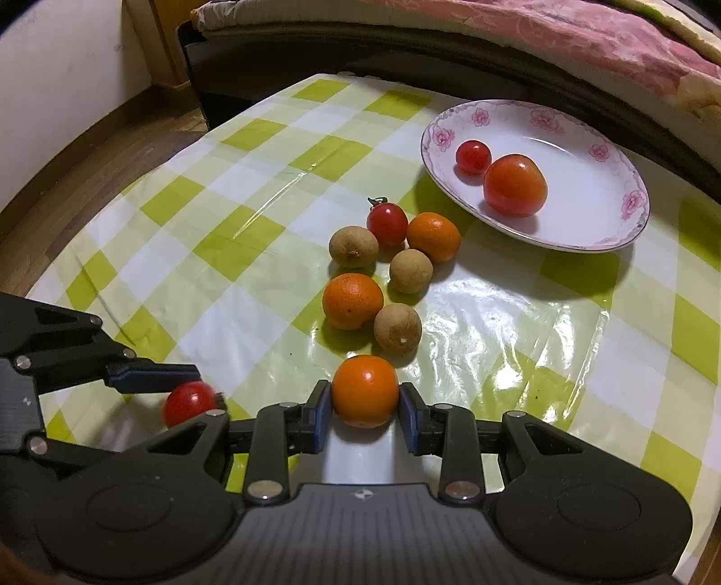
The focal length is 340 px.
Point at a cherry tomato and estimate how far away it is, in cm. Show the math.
Position in the image: (387, 223)
Endpoints: (366, 222), (408, 222)
Apparent size = 408 - 366 = 42 px
True size ≈ 2.5 cm
Depth = focal length × true size / apparent size = 340 × 2.5 / 42 = 20.2 cm
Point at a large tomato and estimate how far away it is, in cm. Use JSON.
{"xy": [515, 184], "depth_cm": 17.7}
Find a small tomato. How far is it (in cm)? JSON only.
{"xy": [472, 156], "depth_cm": 21.2}
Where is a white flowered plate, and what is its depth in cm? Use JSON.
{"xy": [599, 221], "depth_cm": 18.9}
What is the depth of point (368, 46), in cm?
31.9
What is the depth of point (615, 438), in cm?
13.2
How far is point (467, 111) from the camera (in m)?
0.24
